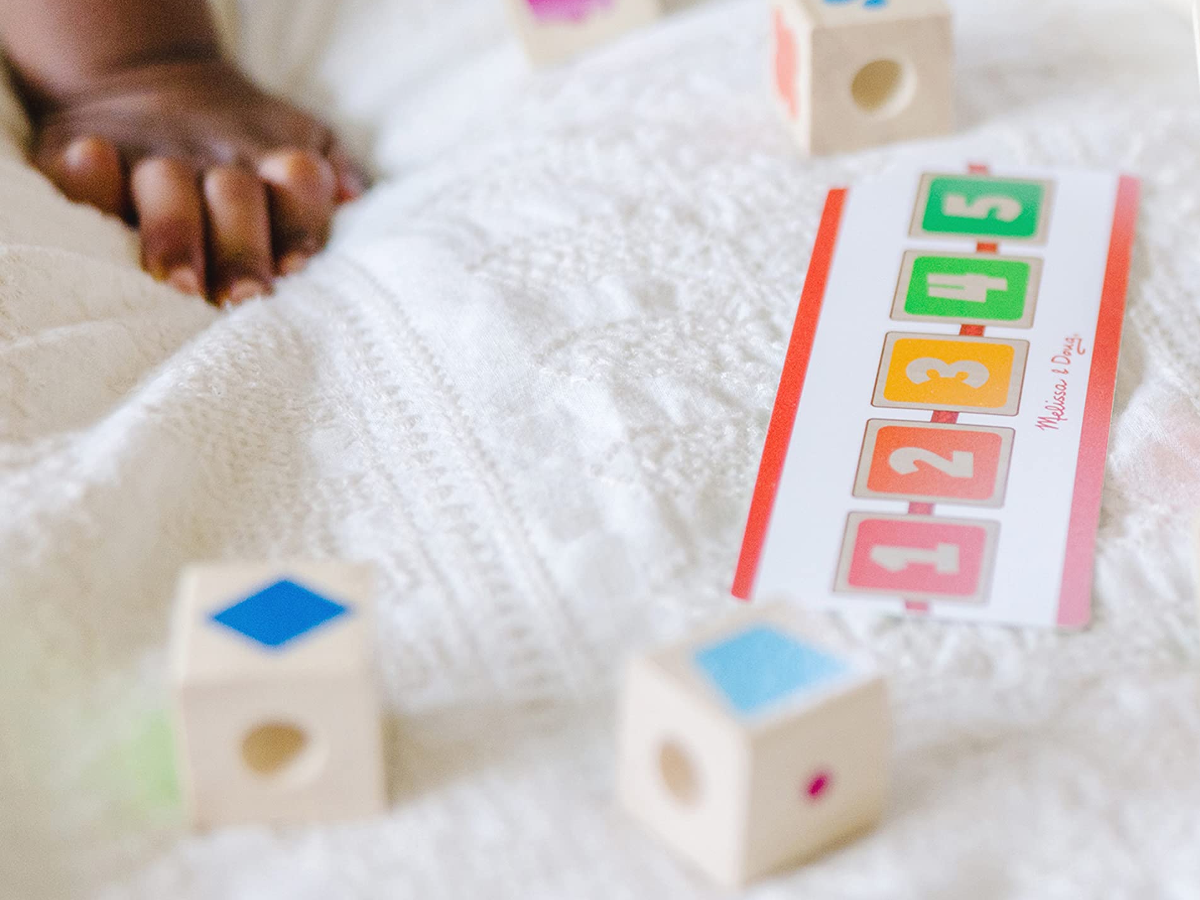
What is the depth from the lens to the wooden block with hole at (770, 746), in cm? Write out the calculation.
Edges: (745, 611), (745, 884)
Physical size across the line of sight ≈ 4.6 cm
Apparent size = 884 - 611 = 273 px
Focal length ≈ 3790 px
Distance = focal length · physical size / apparent size = 3790 · 4.6 / 273 = 63.9 cm
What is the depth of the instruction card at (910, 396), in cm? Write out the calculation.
Edges: (963, 163), (910, 611)
Physical size across the line of sight ≈ 8.7 cm
Apparent size = √((963 - 910)² + (611 - 163)²) = 451 px
Distance = focal length · physical size / apparent size = 3790 · 8.7 / 451 = 73.1 cm
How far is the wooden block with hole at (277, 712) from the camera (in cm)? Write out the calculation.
Edges: (277, 565), (277, 823)
Physical size across the line of sight ≈ 4.4 cm
Apparent size = 823 - 565 = 258 px
Distance = focal length · physical size / apparent size = 3790 · 4.4 / 258 = 64.6 cm
